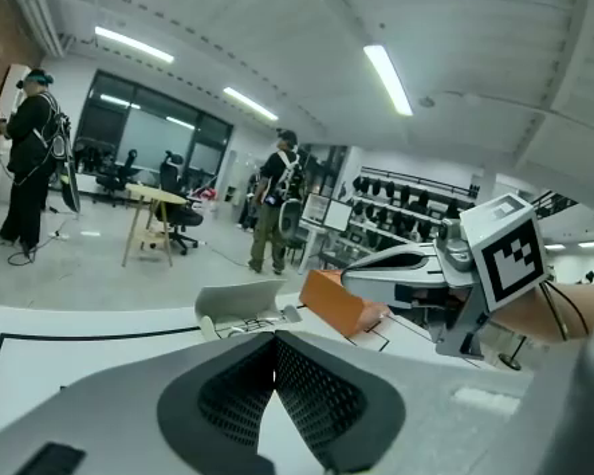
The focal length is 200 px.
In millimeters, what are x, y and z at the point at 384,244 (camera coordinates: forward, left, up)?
(3267, -1447, -128)

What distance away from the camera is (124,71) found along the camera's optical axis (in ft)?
8.16

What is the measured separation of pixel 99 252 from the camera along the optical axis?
4.973 feet

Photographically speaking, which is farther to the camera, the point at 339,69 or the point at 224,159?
the point at 224,159

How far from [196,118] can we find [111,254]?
12.974 feet

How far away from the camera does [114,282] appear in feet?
4.19

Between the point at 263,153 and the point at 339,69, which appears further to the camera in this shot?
the point at 263,153

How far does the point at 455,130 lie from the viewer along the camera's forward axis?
8.263 feet

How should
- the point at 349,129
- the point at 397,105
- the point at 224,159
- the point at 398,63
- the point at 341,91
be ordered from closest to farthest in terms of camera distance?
the point at 398,63
the point at 397,105
the point at 341,91
the point at 349,129
the point at 224,159

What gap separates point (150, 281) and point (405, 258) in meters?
1.98

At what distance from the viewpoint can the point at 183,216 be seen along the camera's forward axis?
2.20m

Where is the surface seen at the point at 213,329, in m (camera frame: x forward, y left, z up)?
(0.248, 0.110, -0.126)

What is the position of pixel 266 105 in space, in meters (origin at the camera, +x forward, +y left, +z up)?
(3.585, 0.577, 2.666)

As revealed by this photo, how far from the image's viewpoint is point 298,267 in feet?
11.03

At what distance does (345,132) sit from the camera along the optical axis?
4.21 m

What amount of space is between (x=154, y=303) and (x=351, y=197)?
10.830ft

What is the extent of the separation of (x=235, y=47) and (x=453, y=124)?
11.044 feet

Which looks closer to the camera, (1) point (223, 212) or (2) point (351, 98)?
(2) point (351, 98)

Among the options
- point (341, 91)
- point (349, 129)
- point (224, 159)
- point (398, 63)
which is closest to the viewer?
point (398, 63)

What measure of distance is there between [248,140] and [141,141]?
8.501 ft

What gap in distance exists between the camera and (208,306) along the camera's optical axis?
28.1 centimetres

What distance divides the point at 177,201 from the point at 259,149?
3.92 m

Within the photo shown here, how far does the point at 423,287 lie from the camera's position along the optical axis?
16.8 cm
